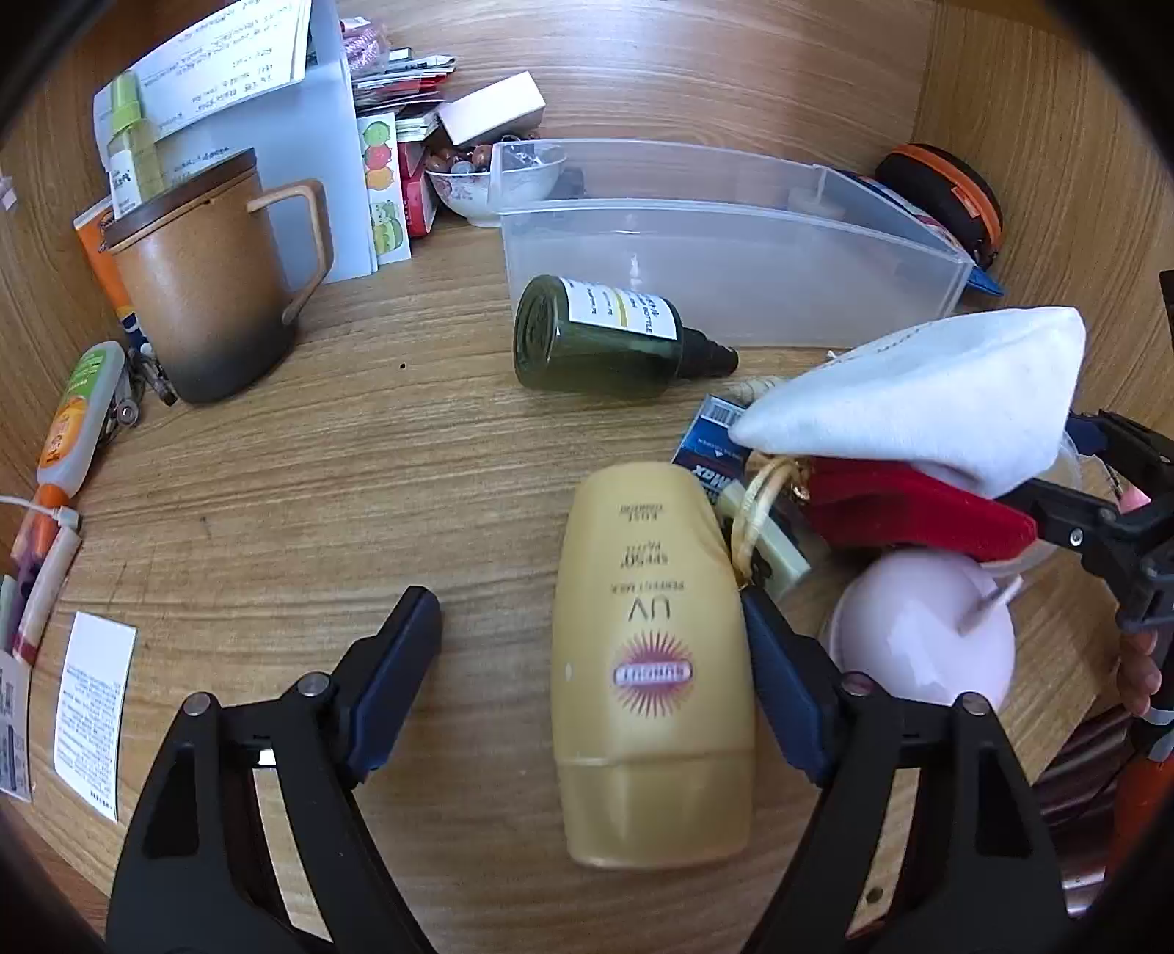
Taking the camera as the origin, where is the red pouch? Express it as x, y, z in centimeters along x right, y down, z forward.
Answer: 7.7, 0.8, 9.0
